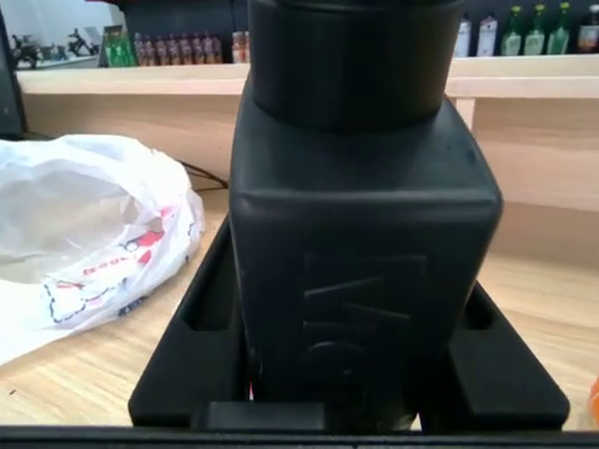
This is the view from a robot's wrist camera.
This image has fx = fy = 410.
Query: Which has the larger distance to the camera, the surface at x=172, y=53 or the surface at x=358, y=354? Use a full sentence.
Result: Of the pair the surface at x=172, y=53 and the surface at x=358, y=354, the one farther out is the surface at x=172, y=53.
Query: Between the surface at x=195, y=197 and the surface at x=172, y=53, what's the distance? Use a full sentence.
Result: distance from the surface at x=195, y=197 to the surface at x=172, y=53 is roughly 181.7 cm
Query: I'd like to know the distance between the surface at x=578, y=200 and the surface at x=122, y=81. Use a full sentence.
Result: A straight line from the surface at x=578, y=200 to the surface at x=122, y=81 would be 62.8 cm long.
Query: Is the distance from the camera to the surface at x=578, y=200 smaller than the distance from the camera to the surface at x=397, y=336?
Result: No.
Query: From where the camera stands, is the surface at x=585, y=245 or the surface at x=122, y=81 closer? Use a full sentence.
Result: Looking at the surface at x=585, y=245 and the surface at x=122, y=81, the camera sits closer to the surface at x=585, y=245.
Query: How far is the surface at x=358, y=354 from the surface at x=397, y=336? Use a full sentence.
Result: Taking depth into account, the surface at x=358, y=354 and the surface at x=397, y=336 are 0.8 cm apart.
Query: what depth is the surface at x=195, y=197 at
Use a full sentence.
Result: The depth at the surface at x=195, y=197 is 51.1 cm.
